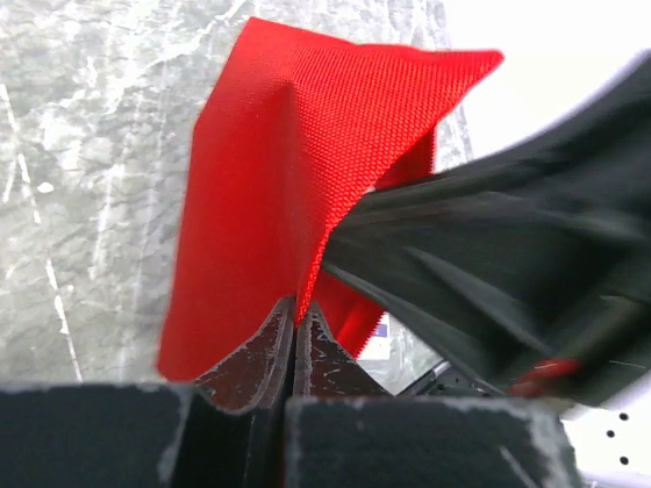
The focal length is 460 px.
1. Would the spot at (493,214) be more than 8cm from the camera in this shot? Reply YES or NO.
YES
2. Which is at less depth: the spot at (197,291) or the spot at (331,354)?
spot at (331,354)
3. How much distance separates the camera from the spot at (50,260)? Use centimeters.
26.3
